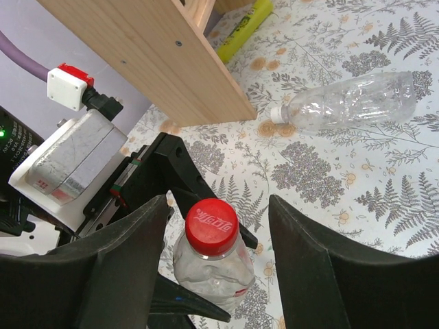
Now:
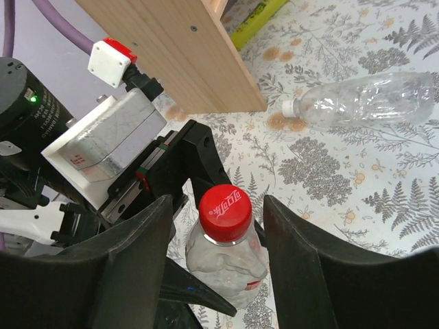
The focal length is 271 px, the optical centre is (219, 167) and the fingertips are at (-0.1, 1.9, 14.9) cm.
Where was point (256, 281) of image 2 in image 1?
[244, 289]
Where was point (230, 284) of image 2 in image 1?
[219, 291]
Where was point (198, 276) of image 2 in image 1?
[187, 286]
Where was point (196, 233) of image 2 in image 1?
[183, 244]
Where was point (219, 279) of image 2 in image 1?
[208, 288]
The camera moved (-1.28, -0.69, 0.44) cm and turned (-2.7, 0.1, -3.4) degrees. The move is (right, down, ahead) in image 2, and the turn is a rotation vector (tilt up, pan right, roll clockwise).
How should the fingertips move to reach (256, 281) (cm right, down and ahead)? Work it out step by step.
Same point in image 1: (244, 289)
Lens distortion: small
With the camera's turn undone = (244, 289) rotated by (2.7, -0.1, 3.4) degrees = (236, 275)
Shift in x = 236 − 256 = -20 px
Pixels from centre = 236 − 219 = 17 px
Depth = (focal length × move right − pixels from centre × move ahead) ÷ shift = (271 × (-1.28) − 17 × 0.44) ÷ (-20) = (-346.88 − 7.48) ÷ (-20) = -354.36 ÷ (-20) = 17.7 cm
Right of the camera = (x − centre x) × depth ÷ focal length = (256 − 219) × 17.7 ÷ 271 = 2.4 cm
Down from the camera = (y − centre y) × depth ÷ focal length = (281 − 167) × 17.7 ÷ 271 = 7.4 cm
Offset = (right, down, depth) − fingertips = (2.4, 7.4, 17.7) − (-0.1, 1.9, 14.9) = (2.5, 5.5, 2.8) cm
Would the fingertips close on that exact spot? no
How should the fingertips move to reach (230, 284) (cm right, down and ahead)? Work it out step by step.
Same point in image 1: (219, 291)
Lens distortion: small
With the camera's turn undone = (219, 291) rotated by (2.7, -0.1, 3.4) degrees = (212, 276)
Shift in x = 212 − 230 = -18 px
Pixels from centre = 212 − 219 = -7 px
Depth = (focal length × move right − pixels from centre × move ahead) ÷ shift = (271 × (-1.28) − (-7) × 0.44) ÷ (-18) = (-346.88 − (-3.08)) ÷ (-18) = -343.8 ÷ (-18) = 19.1 cm
Right of the camera = (x − centre x) × depth ÷ focal length = (230 − 219) × 19.1 ÷ 271 = 0.8 cm
Down from the camera = (y − centre y) × depth ÷ focal length = (284 − 167) × 19.1 ÷ 271 = 8.2 cm
Offset = (right, down, depth) − fingertips = (0.8, 8.2, 19.1) − (-0.1, 1.9, 14.9) = (0.9, 6.3, 4.2) cm
Would the fingertips close on that exact spot? no
